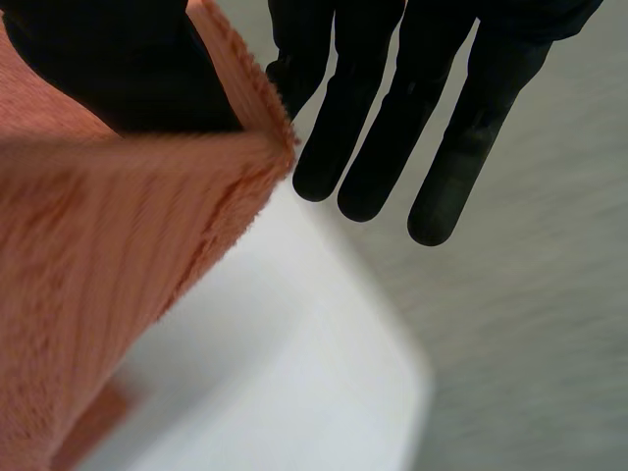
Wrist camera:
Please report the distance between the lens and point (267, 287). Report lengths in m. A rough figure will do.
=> 0.45 m
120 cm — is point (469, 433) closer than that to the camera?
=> yes
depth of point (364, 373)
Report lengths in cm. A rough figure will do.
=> 50 cm
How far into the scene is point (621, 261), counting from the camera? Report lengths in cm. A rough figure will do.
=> 48 cm
